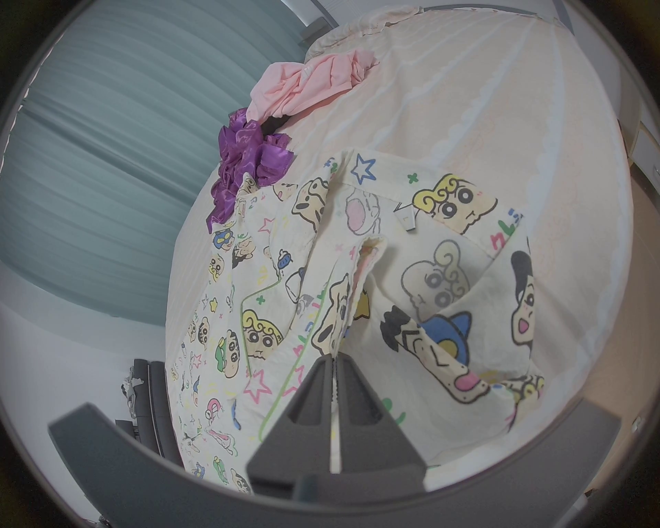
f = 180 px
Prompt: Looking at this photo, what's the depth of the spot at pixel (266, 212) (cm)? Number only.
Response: 19.7

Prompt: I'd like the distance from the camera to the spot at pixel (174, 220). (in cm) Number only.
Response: 117.5

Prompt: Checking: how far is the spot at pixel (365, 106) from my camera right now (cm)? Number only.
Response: 19.3

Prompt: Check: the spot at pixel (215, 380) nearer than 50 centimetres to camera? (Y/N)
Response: Y

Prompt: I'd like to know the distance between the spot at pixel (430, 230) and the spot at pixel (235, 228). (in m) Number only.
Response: 0.287

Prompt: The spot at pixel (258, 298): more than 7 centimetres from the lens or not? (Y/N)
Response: Y

